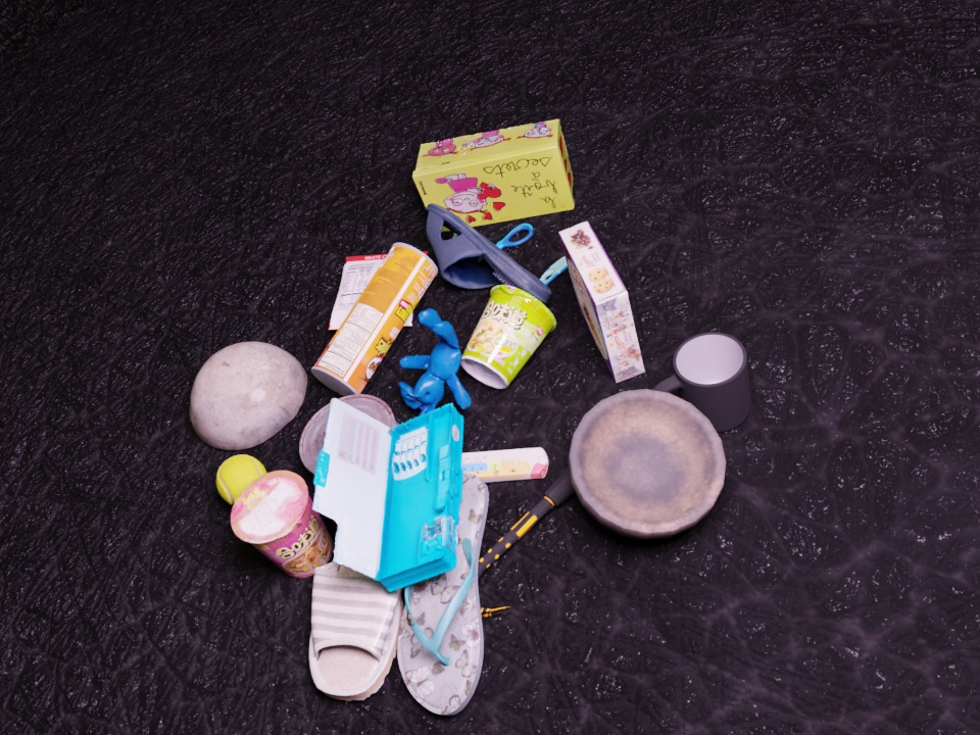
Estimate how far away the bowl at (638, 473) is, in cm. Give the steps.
Opposite edges: (569, 464), (726, 464)
True span ≈ 16.9 cm
Span in pixels = 726 - 569 = 157 px
Focal length ≈ 940 px
Depth = focal length × true span / span in pixels = 940 × 16.9 / 157 = 101.2 cm
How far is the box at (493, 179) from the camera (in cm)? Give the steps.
Opposite edges: (418, 191), (570, 163)
True span ≈ 23.2 cm
Span in pixels = √((570 - 418)² + (191 - 163)²) = 155 px
Depth = focal length × true span / span in pixels = 940 × 23.2 / 155 = 140.7 cm
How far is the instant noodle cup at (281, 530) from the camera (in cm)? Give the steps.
Opposite edges: (242, 491), (332, 555)
True span ≈ 13.1 cm
Span in pixels = √((332 - 242)² + (555 - 491)²) = 110 px
Depth = focal length × true span / span in pixels = 940 × 13.1 / 110 = 111.9 cm
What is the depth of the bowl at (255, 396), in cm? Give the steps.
Opposite edges: (189, 397), (305, 397)
True span ≈ 16.4 cm
Span in pixels = 305 - 189 = 116 px
Depth = focal length × true span / span in pixels = 940 × 16.4 / 116 = 132.9 cm
